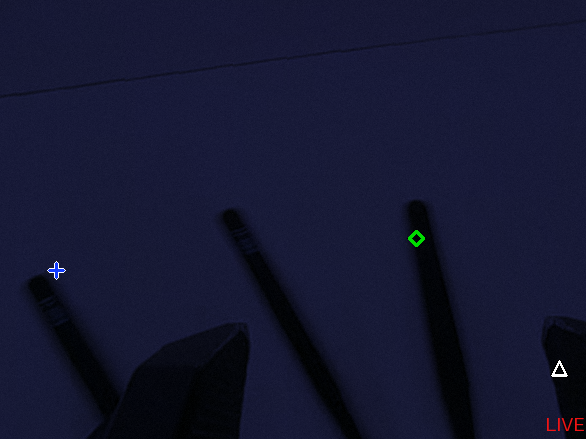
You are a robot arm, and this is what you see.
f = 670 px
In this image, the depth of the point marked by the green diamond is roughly 9 in.
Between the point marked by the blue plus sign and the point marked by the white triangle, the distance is 7 in.
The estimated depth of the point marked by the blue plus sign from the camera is 9 in.
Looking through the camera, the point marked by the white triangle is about 4 in away.
